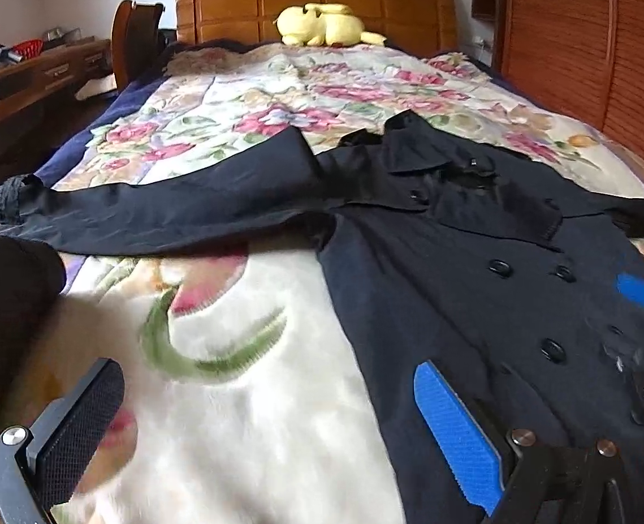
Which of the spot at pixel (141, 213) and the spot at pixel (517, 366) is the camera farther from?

The spot at pixel (141, 213) is more distant.

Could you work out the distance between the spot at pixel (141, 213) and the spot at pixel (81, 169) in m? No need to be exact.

Best guess: 0.24 m.

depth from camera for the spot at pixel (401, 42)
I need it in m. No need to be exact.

Approximately 1.44 m.

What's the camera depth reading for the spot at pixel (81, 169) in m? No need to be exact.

I'd say 0.44 m.

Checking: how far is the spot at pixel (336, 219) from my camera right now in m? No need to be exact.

It's 0.30 m away.

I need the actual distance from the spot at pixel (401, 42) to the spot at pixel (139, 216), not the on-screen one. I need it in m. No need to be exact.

Around 1.64 m, point to point.

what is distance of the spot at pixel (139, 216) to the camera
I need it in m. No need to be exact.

Maybe 0.32 m.

